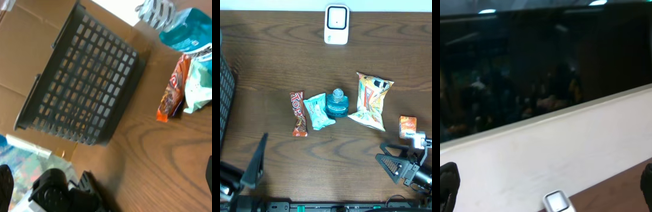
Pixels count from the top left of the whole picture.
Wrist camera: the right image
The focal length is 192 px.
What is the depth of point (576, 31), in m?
0.872
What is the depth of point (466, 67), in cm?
70.6
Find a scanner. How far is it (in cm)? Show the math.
Pixel: (558, 202)
Opposite edges: (542, 200), (569, 200)
Apparent size = 569 − 542 = 27 px
Actual size ≈ 10.1 cm
Distance = focal length × actual size ÷ apparent size = 192 × 10.1 ÷ 27 = 71.8 cm
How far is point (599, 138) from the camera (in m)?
0.873
